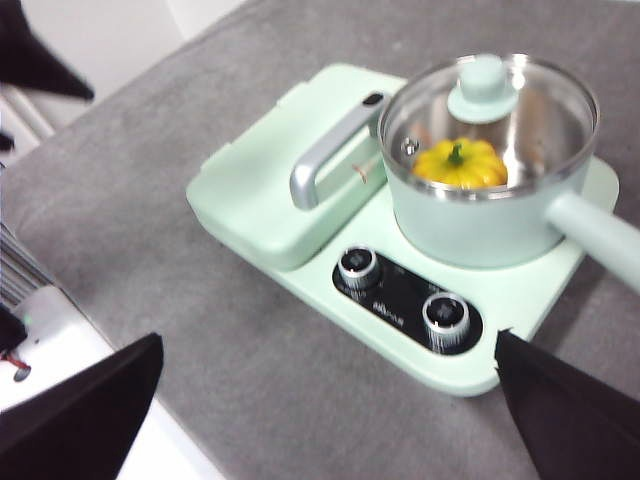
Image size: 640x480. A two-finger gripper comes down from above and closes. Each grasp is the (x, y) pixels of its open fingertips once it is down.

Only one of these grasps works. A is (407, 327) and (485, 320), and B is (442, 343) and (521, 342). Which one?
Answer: A

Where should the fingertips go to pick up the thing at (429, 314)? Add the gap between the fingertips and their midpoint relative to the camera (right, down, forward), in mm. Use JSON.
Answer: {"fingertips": [[409, 323], [483, 321]], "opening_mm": 53, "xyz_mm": [88, 63, 336]}

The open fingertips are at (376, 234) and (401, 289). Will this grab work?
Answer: No

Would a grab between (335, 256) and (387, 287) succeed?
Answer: Yes

